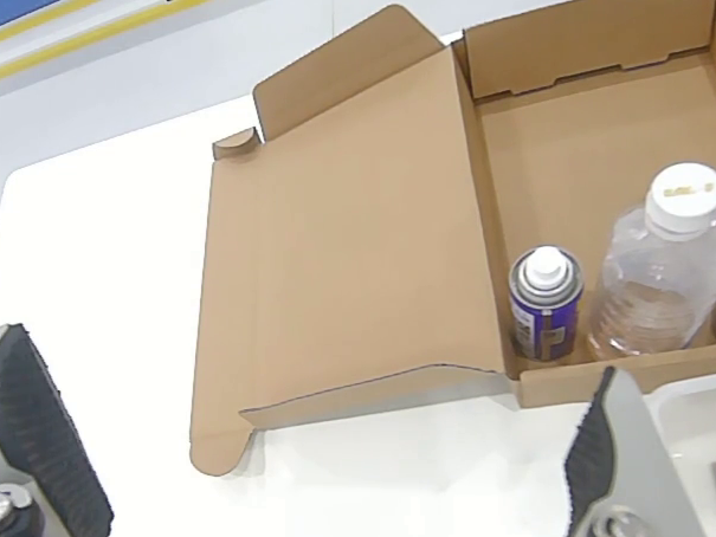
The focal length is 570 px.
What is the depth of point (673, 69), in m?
0.479
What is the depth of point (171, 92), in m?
2.004
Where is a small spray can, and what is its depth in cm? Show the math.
Position in the image: (546, 282)
Opposite edges: (511, 303), (579, 303)
Span in the image = 579 - 511 = 68 px
Real span ≈ 4.1 cm
Depth = focal length * real span / span in the image = 570 * 4.1 / 68 = 34.4 cm
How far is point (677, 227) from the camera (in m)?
0.254
